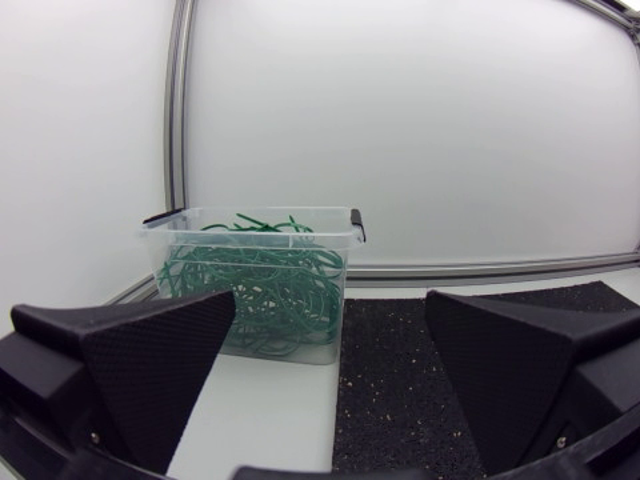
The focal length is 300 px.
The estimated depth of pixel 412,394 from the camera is 28.5 cm.
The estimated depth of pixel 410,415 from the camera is 25.3 cm.
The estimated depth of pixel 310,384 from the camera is 32.6 cm.
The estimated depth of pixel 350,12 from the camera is 50.8 cm.
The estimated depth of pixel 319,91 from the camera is 56.4 cm.
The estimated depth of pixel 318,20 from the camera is 51.9 cm.
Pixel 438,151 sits 57.2 cm from the camera.
